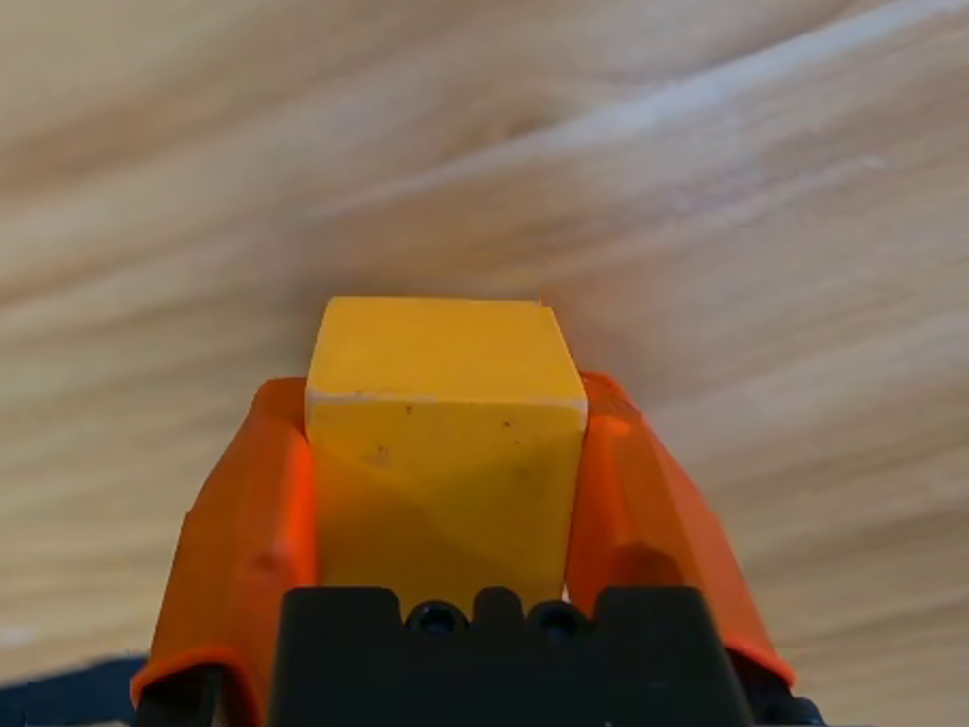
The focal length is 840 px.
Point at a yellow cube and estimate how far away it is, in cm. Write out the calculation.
Pixel: (448, 404)
Endpoints: (314, 452), (578, 458)
Size in the image = √((578 - 314)² + (458 - 452)²) = 264 px
Actual size ≈ 3.8 cm
Depth = focal length × actual size / size in the image = 840 × 3.8 / 264 = 12.1 cm
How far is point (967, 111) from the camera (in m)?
0.13
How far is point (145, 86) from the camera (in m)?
0.14
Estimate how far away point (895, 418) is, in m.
0.15
